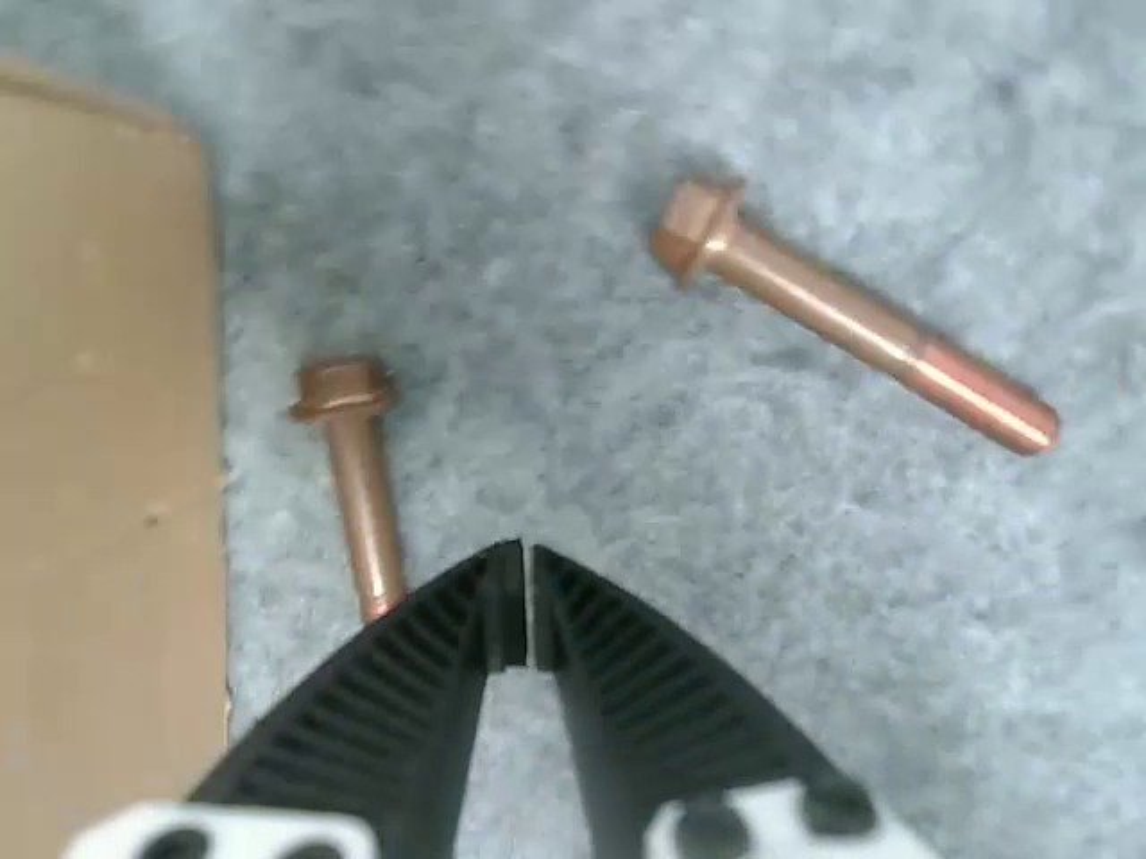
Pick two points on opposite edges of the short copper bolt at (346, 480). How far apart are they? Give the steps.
Physical size: about 4.4 cm
Endpoints: (337, 358), (355, 588)
Apparent size = sqrt((355 - 337)^2 + (588 - 358)^2) = 231 px
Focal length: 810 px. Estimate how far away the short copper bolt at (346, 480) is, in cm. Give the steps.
Distance from the camera = focal length * physical size / apparent size = 810 * 4.4 / 231 = 15.4 cm
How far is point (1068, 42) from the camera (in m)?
0.112
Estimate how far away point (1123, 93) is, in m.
0.112
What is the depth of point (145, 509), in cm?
13.5
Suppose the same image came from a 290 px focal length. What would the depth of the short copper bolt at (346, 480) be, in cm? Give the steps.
Distance from the camera = focal length * physical size / apparent size = 290 * 4.4 / 231 = 5.5 cm
